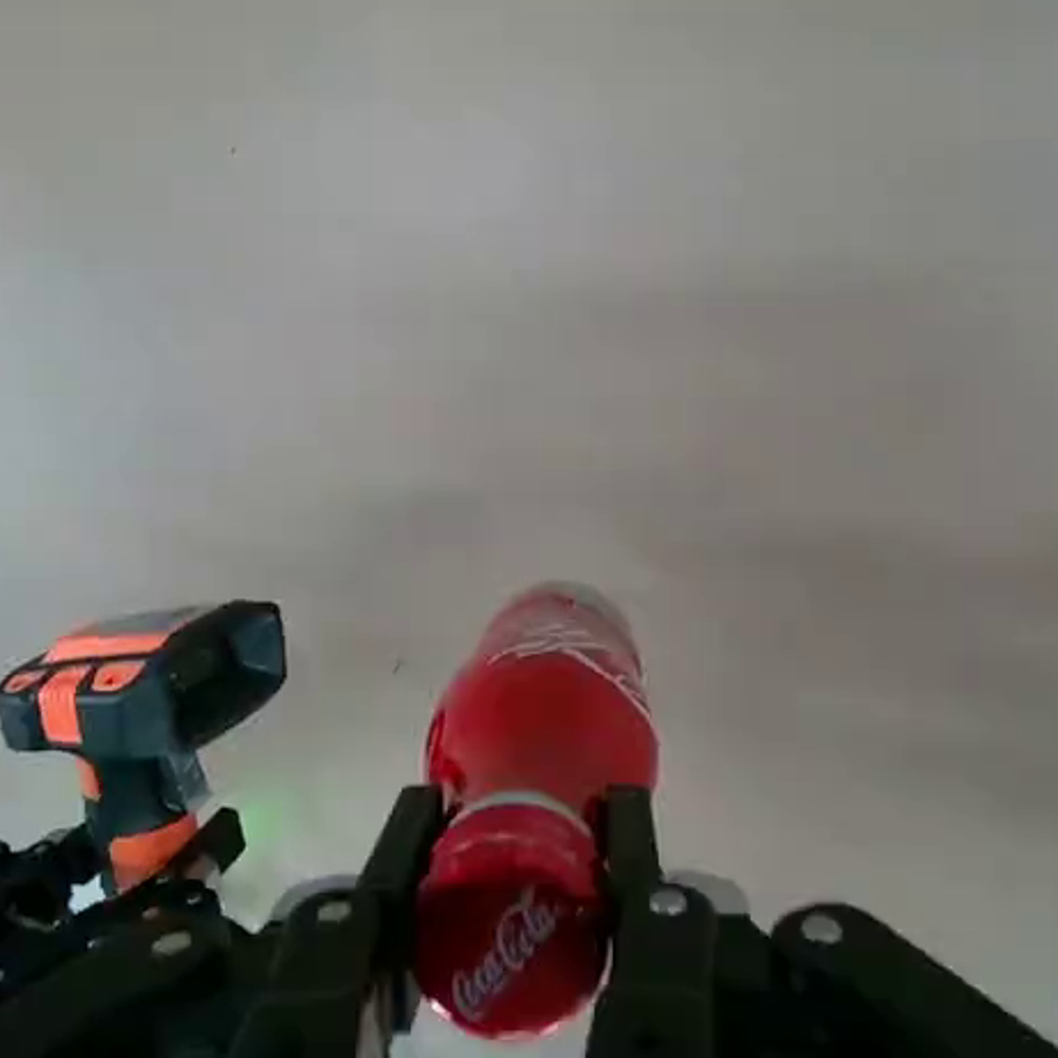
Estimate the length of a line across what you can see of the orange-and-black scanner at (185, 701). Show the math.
Physical size ≈ 10.2 cm
Endpoints: (81, 774), (283, 635)
Size in the image = sqrt((283 - 81)^2 + (774 - 635)^2) = 245 px
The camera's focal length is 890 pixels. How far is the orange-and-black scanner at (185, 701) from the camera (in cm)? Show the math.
Distance = focal length * physical size / size in the image = 890 * 10.2 / 245 = 37.1 cm
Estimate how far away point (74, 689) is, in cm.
35.9
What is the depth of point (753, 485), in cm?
51.5
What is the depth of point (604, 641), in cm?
18.7
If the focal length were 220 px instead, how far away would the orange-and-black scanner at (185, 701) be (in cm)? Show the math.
Distance = focal length * physical size / size in the image = 220 * 10.2 / 245 = 9.2 cm
